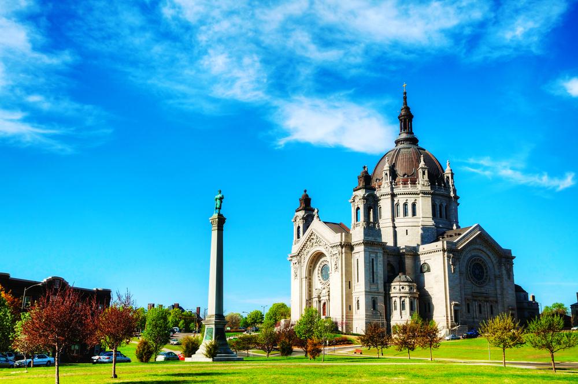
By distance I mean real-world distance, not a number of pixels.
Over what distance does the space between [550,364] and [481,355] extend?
12.9 metres

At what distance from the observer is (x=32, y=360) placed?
4747cm

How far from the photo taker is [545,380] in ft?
89.9

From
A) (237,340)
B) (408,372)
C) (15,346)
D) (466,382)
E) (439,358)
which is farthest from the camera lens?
(237,340)

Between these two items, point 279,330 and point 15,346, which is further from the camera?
point 279,330

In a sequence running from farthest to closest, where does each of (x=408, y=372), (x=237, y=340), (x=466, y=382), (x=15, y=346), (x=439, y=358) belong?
(x=237, y=340) > (x=439, y=358) > (x=15, y=346) > (x=408, y=372) > (x=466, y=382)

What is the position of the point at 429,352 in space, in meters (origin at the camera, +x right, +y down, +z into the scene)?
(14.86, 17.03, 59.69)

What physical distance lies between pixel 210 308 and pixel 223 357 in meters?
3.85

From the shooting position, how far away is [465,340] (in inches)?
2785

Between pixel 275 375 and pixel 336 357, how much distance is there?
79.0 ft

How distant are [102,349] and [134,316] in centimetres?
3572

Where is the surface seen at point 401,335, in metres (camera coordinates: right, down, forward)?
(11.23, 14.38, 56.25)

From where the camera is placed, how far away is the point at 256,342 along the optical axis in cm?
6731

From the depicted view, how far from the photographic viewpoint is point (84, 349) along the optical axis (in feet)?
225

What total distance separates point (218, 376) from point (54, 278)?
49069mm

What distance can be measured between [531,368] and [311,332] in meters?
36.1

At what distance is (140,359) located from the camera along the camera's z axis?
1811 inches

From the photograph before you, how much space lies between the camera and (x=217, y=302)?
43562 millimetres

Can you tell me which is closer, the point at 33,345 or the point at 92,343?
the point at 33,345

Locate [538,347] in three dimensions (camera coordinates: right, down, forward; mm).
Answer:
(17025, 10614, 38438)

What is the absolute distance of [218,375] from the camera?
29.8 m

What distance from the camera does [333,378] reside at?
28.5 metres
